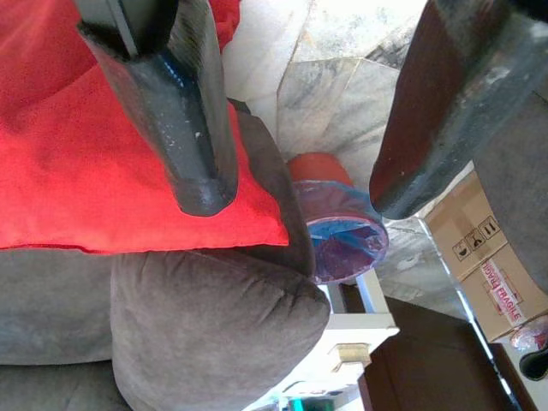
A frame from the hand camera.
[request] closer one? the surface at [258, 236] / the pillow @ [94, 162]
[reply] pillow @ [94, 162]
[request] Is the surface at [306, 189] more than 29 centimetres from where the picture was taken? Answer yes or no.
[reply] Yes.
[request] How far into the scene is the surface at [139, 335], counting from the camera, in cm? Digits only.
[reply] 39.9
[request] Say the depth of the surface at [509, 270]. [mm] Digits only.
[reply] 847
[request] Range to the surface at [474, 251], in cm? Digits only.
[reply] 94.2
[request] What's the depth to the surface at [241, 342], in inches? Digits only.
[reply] 14.3
